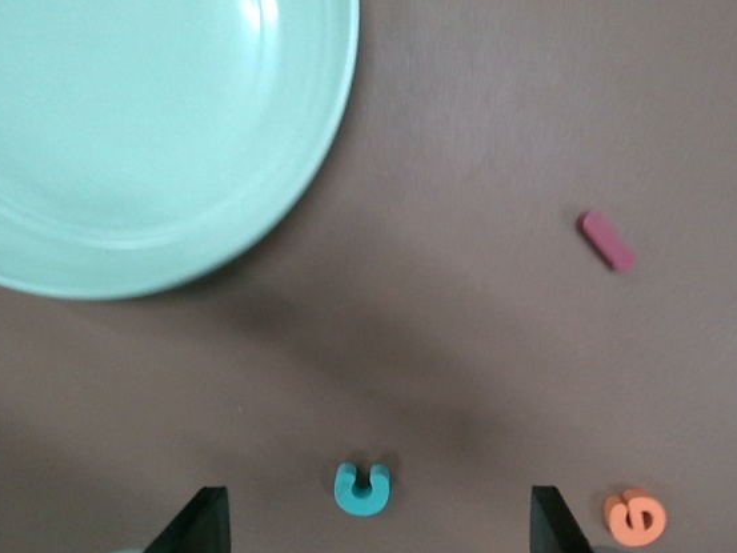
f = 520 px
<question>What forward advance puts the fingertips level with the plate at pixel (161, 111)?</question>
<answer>That'd be 0.043m.</answer>
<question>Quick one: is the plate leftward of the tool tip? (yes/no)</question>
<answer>yes</answer>
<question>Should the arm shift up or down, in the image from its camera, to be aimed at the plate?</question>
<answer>Camera frame says up.</answer>
